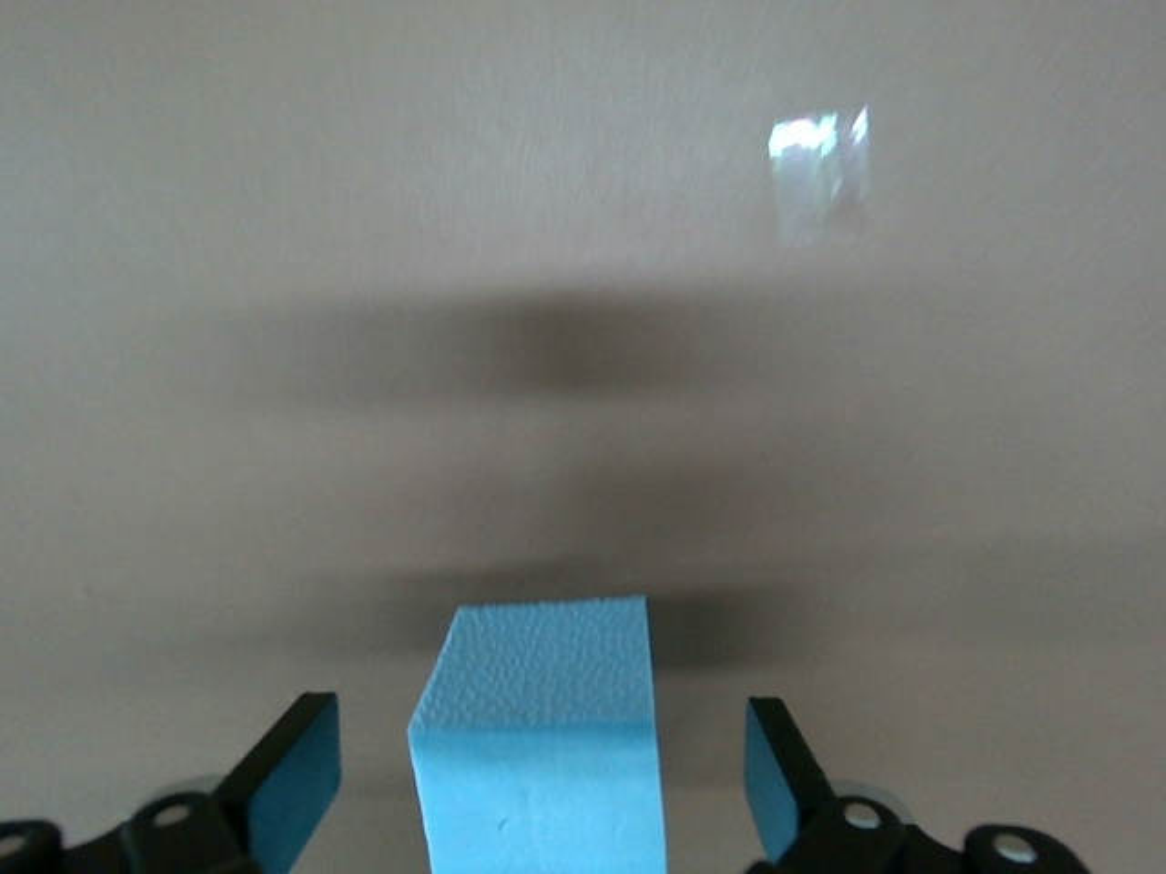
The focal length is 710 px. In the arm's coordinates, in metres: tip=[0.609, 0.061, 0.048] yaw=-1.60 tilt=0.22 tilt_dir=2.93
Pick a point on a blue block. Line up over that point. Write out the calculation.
Blue block: at (532, 729)
Where the gripper would land: (544, 711)
Offset right in the image ≈ -0.001 m
Offset up in the image ≈ 0.006 m, after correcting for the viewing angle (in raw pixels, the point is below the landing spot)
Image right, in the arm's axes = (cos(yaw), sin(yaw)) = (cos(-1.60), sin(-1.60)) = (-0.029, -1.000)
Image up, in the arm's axes = (-sin(yaw), cos(yaw)) = (1.000, -0.029)
Move = offset right × image right + offset up × image up = -0.001 × (-0.029, -1.000) + 0.006 × (1.000, -0.029) = (0.006, 0.001) m
Goal = tip + move = (0.609, 0.061) + (0.006, 0.001) = (0.615, 0.062) m
Length of the move = √(0.006² + 0.001²) = 0.006 m
Already lined up (within 0.02 m)? 0.006 < 0.02, so yes
